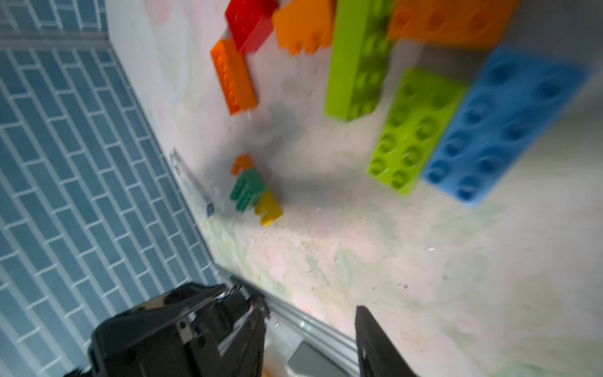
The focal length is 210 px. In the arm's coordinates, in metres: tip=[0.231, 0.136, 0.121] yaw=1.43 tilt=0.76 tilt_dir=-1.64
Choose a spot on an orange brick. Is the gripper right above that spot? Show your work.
Orange brick: at (229, 60)
Going straight down, the gripper lands at: (405, 209)
Offset right in the picture ≈ -0.189 m
Offset up in the picture ≈ 0.096 m
Picture right, in the arm's axes = (cos(yaw), sin(yaw)) = (cos(1.43), sin(1.43)) = (0.140, 0.990)
Picture up, in the arm's axes = (-sin(yaw), cos(yaw)) = (-0.990, 0.140)
Move = offset right × picture right + offset up × picture up = -0.189 × (0.140, 0.990) + 0.096 × (-0.990, 0.140) = (-0.121, -0.174) m
New position = tip + move = (0.231, 0.136) + (-0.121, -0.174) = (0.110, -0.038) m
Distance to move = √((-0.121)² + (-0.174)²) = 0.212 m
Lined up (within 0.02 m)? 0.212 ≥ 0.02, so no
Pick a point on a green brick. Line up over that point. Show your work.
Green brick: at (430, 96)
Going straight down, the gripper lands at: (405, 209)
Offset right in the picture ≈ 0.005 m
Offset up in the picture ≈ 0.079 m
Picture right, in the arm's axes = (cos(yaw), sin(yaw)) = (cos(1.43), sin(1.43)) = (0.140, 0.990)
Picture up, in the arm's axes = (-sin(yaw), cos(yaw)) = (-0.990, 0.140)
Move = offset right × picture right + offset up × picture up = 0.005 × (0.140, 0.990) + 0.079 × (-0.990, 0.140) = (-0.078, 0.016) m
New position = tip + move = (0.231, 0.136) + (-0.078, 0.016) = (0.153, 0.152) m
Distance to move = √((-0.078)² + 0.016²) = 0.080 m
Lined up before the move (within 0.02 m)? 0.080 ≥ 0.02, so no
